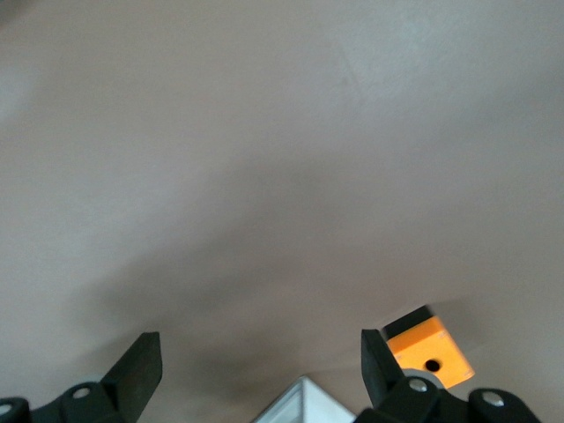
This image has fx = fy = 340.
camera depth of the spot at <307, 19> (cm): 39.0
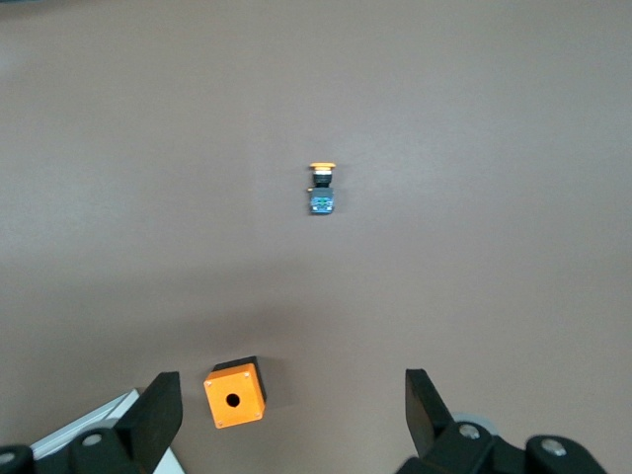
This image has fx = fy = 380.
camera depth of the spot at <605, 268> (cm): 61.3
